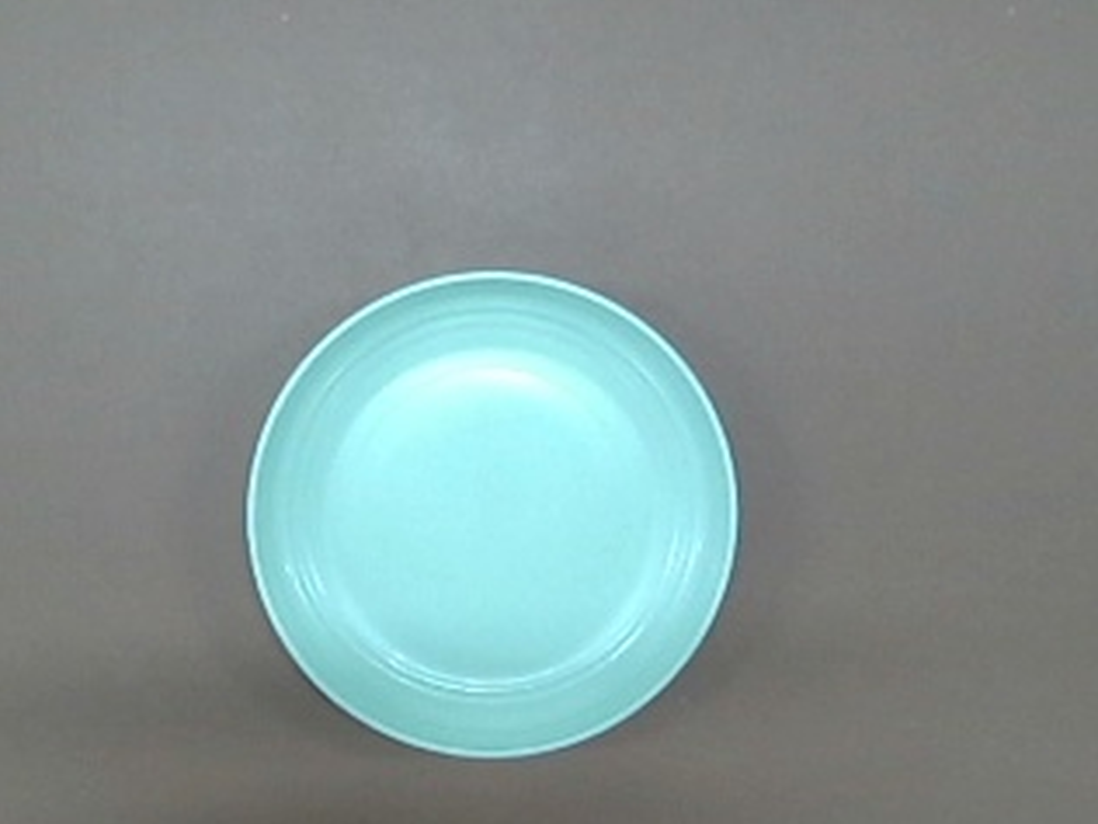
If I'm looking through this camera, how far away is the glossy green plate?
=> About 56 cm from the camera.
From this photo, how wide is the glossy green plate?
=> I'd put it at 20 cm.
